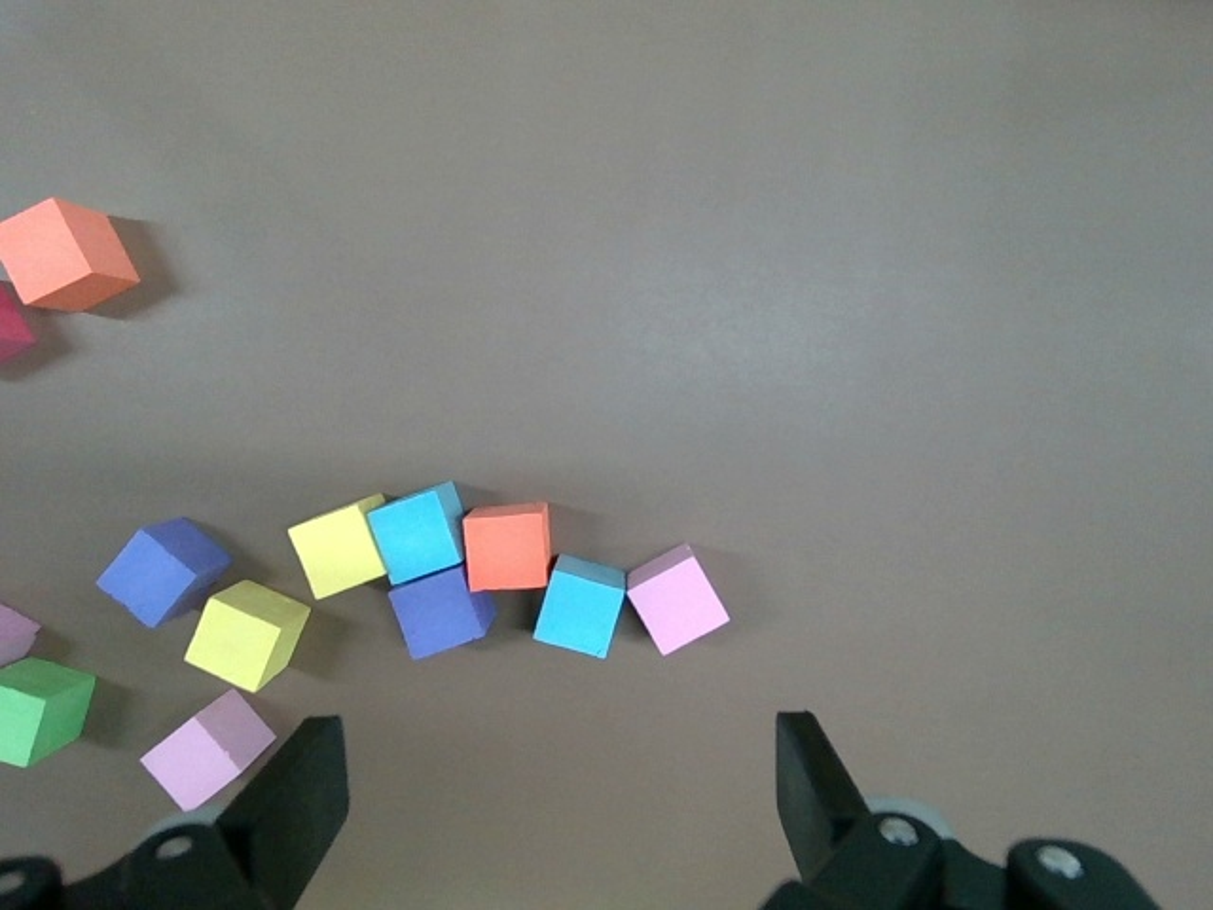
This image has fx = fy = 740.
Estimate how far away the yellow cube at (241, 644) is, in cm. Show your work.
True size ≈ 7.8 cm
Opposite edges: (226, 680), (267, 588)
Size in pixels = √((267 − 226)² + (680 − 588)²) = 101 px
Depth = focal length × true size ÷ size in pixels = 740 × 7.8 ÷ 101 = 57.1 cm
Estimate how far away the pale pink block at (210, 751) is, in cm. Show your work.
True size ≈ 5.8 cm
Opposite edges: (187, 723), (232, 779)
Size in pixels = √((232 − 187)² + (779 − 723)²) = 72 px
Depth = focal length × true size ÷ size in pixels = 740 × 5.8 ÷ 72 = 59.6 cm
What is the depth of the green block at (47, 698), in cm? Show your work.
True size ≈ 7.6 cm
Opposite edges: (47, 662), (47, 755)
Size in pixels = 755 − 662 = 93 px
Depth = focal length × true size ÷ size in pixels = 740 × 7.6 ÷ 93 = 60.5 cm
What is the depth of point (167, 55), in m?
0.597
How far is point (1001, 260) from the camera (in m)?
0.601
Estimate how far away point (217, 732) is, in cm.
59.2
